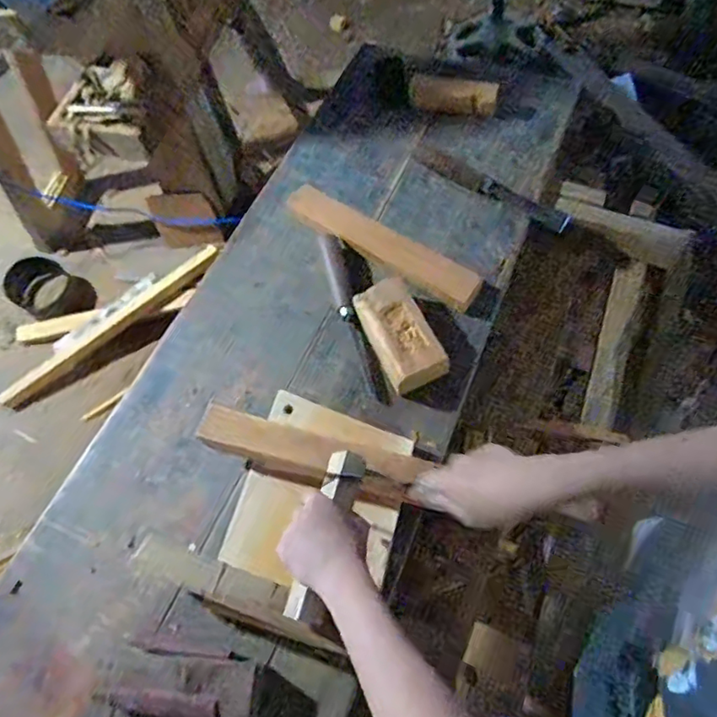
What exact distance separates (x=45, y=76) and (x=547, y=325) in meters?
1.603

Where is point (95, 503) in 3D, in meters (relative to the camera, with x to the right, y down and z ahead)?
(-0.309, 0.170, 0.701)

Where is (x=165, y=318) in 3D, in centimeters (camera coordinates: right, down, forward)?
(-55.8, -12.1, 168.0)

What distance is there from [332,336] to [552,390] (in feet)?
1.052

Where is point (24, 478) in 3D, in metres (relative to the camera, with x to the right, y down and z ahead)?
(-0.902, 0.322, 1.615)

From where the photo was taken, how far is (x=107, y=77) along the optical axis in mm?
1276

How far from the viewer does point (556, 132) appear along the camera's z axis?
86.7 centimetres

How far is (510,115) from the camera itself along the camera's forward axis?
903 mm

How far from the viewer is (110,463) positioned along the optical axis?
722mm

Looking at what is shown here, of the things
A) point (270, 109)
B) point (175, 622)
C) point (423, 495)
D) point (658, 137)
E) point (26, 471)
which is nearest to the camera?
point (423, 495)

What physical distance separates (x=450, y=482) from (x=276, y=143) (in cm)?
179.1

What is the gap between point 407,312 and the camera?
723mm

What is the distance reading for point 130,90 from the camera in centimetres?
130.0

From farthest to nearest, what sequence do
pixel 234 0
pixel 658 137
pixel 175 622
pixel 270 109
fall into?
pixel 270 109 → pixel 234 0 → pixel 658 137 → pixel 175 622

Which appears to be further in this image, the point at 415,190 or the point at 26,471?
the point at 26,471

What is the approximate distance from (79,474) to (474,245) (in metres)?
0.624

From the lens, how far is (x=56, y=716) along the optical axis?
604 mm

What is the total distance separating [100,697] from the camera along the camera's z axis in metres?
0.577

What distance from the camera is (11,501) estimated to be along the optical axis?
5.219ft

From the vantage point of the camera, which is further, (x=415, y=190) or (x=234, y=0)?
(x=234, y=0)

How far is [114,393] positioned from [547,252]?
1.360 m

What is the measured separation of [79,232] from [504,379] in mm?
1598
